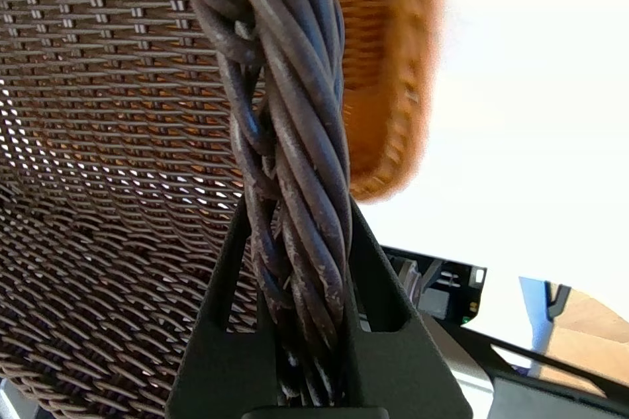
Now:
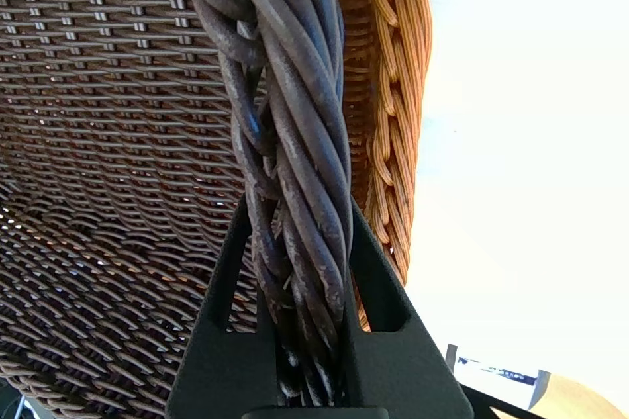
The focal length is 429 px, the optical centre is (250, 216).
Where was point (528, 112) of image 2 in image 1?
[531, 24]
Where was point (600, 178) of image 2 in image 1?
[599, 88]
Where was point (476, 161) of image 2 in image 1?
[480, 79]
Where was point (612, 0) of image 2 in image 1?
out of view
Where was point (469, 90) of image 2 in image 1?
[475, 5]
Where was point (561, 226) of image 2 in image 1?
[561, 141]
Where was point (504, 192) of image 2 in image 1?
[507, 109]
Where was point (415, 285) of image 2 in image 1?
[418, 215]
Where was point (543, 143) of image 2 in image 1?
[545, 55]
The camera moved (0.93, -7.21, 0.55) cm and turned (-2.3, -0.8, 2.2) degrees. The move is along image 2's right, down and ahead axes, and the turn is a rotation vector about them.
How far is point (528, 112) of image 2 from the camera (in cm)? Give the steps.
In image 1: (531, 24)
Lens distortion: small
With the camera's turn undone = (531, 24) rotated by (2.3, 0.8, -2.2) degrees = (537, -10)
Shift in y = -10 - 112 = -122 px
Pixels from centre = -10 - 216 = -226 px
Depth = (focal length * move down - pixels from centre * move ahead) / shift = (429 * (-7.21) - (-226) * 0.55) / (-122) = (-3093.09 - (-124.3)) / (-122) = -2968.79 / (-122) = 24.3 cm
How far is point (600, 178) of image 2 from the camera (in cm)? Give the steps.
In image 1: (599, 88)
Lens distortion: small
With the camera's turn undone = (599, 88) rotated by (2.3, 0.8, -2.2) degrees = (608, 54)
Shift in y = 54 - 178 = -124 px
Pixels from centre = 54 - 216 = -162 px
Depth = (focal length * move down - pixels from centre * move ahead) / shift = (429 * (-7.21) - (-162) * 0.55) / (-124) = (-3093.09 - (-89.1)) / (-124) = -3003.99 / (-124) = 24.2 cm
